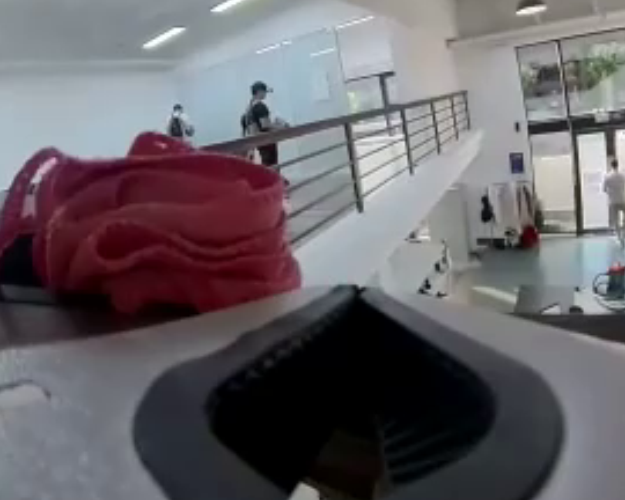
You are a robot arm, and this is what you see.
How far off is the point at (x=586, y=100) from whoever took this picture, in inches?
205.4 inches
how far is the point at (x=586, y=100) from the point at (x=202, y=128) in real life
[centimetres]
772.9 centimetres
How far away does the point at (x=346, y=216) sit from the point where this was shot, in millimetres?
2961 millimetres
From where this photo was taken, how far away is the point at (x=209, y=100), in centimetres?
607.4 centimetres
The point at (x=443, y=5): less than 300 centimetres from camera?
no
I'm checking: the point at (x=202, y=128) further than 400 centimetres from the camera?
yes
